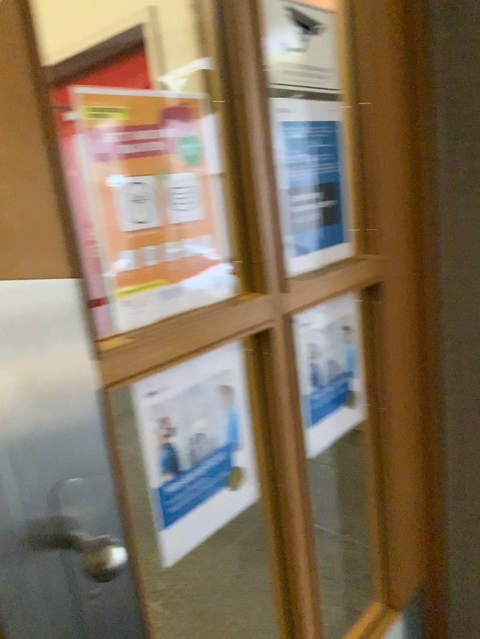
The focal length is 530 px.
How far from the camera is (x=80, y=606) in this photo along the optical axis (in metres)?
0.67

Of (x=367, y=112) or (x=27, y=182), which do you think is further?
(x=367, y=112)

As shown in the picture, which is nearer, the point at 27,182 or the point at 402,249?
the point at 27,182

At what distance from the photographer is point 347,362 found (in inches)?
43.7

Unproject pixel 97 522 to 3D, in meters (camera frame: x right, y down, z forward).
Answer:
(-0.17, 0.25, 0.64)

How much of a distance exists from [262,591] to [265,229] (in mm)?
1484

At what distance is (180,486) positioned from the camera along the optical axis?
78 centimetres

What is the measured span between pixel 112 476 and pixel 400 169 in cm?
84

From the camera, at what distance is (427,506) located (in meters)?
1.38

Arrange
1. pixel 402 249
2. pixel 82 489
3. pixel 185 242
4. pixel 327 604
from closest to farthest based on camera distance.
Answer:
pixel 82 489 < pixel 185 242 < pixel 402 249 < pixel 327 604

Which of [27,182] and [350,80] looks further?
[350,80]

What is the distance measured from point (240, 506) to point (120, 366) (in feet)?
1.25

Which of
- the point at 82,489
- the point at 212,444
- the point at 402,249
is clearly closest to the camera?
the point at 82,489

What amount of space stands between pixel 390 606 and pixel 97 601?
3.26 feet

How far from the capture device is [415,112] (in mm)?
1149

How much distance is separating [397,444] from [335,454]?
0.74 meters

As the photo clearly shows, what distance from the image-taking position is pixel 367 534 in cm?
156

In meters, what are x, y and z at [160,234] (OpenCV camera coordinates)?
(-0.11, -0.11, 0.73)

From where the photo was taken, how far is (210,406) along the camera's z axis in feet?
2.73

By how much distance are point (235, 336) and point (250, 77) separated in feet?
1.35

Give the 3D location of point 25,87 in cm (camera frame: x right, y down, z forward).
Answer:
(-23, -25, 58)

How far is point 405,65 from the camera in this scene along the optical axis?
1101 mm

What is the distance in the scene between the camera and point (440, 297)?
4.16 ft
